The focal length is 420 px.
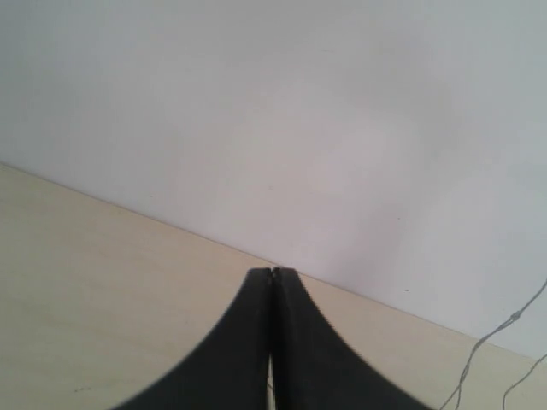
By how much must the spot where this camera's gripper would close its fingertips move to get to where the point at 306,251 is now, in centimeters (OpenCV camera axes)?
(5.9, 8.3, 61.6)

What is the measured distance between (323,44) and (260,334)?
585mm

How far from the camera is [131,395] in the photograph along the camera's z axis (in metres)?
0.36

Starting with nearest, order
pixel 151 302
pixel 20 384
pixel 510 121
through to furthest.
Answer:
pixel 20 384
pixel 151 302
pixel 510 121

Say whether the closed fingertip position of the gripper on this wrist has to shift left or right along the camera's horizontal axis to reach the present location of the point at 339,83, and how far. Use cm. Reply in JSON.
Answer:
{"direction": "right", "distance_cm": 10.1}

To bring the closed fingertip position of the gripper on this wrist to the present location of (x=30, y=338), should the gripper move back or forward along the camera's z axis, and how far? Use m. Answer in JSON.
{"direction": "forward", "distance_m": 0.251}

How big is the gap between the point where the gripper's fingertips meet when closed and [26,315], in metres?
0.36

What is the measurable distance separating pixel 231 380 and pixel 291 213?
2.103 feet

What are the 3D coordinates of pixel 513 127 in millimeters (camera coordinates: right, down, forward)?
(394, -95, 694)

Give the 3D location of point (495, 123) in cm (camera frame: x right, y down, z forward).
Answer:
(36.2, -10.2, 68.8)

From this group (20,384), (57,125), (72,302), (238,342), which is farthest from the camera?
(57,125)

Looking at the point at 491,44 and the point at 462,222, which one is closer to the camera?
the point at 491,44

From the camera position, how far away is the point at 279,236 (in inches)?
28.28

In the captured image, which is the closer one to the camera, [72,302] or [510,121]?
[72,302]

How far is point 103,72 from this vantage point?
593mm

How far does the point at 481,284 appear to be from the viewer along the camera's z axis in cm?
80.6

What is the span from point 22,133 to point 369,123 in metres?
0.52

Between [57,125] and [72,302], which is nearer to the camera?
[72,302]

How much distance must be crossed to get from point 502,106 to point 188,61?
497 mm

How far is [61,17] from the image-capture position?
0.56 m

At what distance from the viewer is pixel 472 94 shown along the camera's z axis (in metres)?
0.67

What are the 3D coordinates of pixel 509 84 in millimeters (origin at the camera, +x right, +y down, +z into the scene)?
(373, -160, 667)

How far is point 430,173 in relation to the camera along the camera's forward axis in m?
0.71

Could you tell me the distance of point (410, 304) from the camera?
804 millimetres

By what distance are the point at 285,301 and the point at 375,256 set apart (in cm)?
69.3

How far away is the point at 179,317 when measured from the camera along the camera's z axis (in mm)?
487

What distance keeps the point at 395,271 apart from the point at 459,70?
36.0 centimetres
